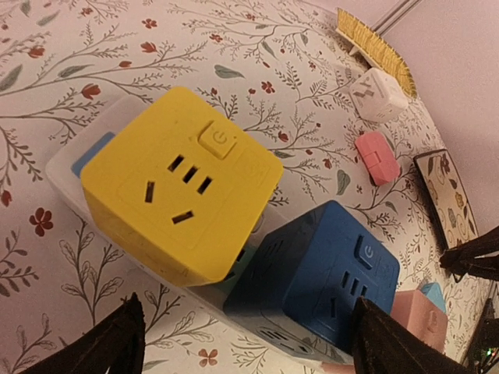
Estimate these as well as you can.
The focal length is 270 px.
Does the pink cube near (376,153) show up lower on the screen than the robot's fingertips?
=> no
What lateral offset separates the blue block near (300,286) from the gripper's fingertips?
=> right by 0.019 metres
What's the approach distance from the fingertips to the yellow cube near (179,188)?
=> 0.015 metres
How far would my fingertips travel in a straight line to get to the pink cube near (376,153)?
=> 0.264 metres
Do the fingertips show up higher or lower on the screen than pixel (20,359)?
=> higher
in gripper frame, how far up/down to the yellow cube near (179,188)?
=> up by 0.048 metres
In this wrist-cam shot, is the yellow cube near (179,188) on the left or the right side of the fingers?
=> left
